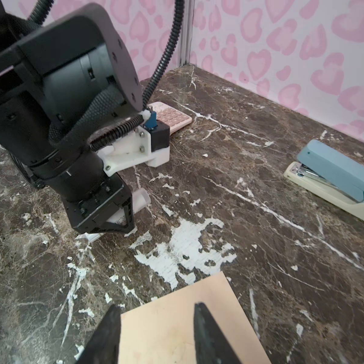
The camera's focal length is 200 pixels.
Estimate how far the envelope @ <169, 340> sits to the left or right of the gripper tips. (Unit: mm) Just the number. Count right as positive. -> +16
By how much should the gripper move forward to bring its tips level with the envelope @ <169, 340> in mm? Just the number. -> 65
